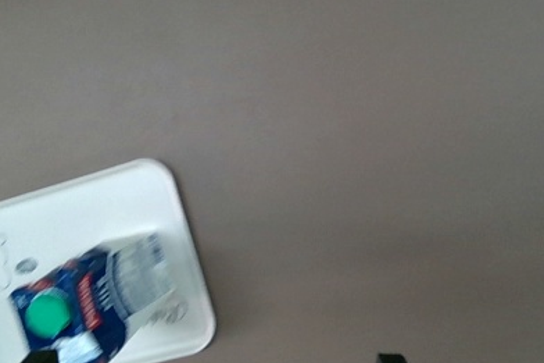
Tell me the distance from the camera to the green cap. Answer: 41.5 centimetres
Looking at the green cap, how wide is it? Answer: 3.6 centimetres
